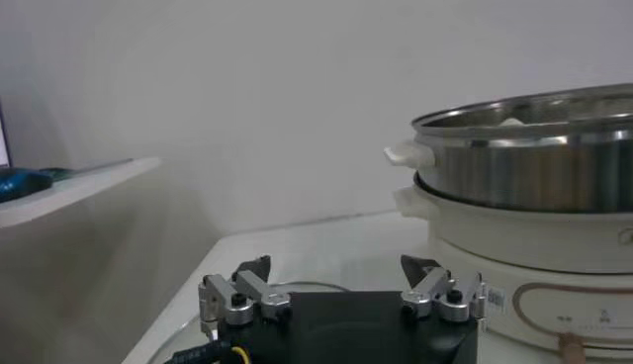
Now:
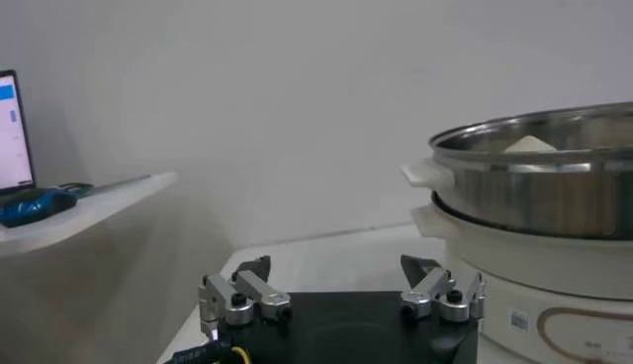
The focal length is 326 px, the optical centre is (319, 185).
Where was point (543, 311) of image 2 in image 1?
[519, 287]
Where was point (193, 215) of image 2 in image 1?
[177, 201]
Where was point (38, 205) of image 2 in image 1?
[9, 184]
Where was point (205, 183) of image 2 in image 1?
[189, 168]
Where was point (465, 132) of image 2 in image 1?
[448, 115]
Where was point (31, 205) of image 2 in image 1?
[2, 184]
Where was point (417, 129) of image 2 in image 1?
[404, 114]
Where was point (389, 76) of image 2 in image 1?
[376, 61]
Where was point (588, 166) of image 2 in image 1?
[565, 139]
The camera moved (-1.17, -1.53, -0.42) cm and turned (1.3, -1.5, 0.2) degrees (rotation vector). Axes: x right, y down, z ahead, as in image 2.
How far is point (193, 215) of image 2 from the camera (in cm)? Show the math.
Match in image 1: (177, 201)
Lens distortion: small
Without the rotation = (177, 201) rotated by (-1.3, 1.5, -0.2) degrees = (187, 209)
Parallax in x = 187 − 193 = -6 px, too small to triangulate
Estimated depth ≈ 74.5 cm
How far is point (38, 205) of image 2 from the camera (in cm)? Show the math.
Match in image 1: (9, 184)
Lens distortion: small
Without the rotation = (9, 184) rotated by (-1.3, 1.5, -0.2) degrees = (25, 192)
Parallax in x = 25 − 38 = -13 px
Pixels from centre = 25 − 319 = -294 px
Depth = (focal length × move right − pixels from centre × move ahead) ÷ parallax = (326 × (-1.17) − (-294) × (-0.42)) ÷ (-13) = (-381.42 − 123.48) ÷ (-13) = -504.9 ÷ (-13) = 38.8 cm
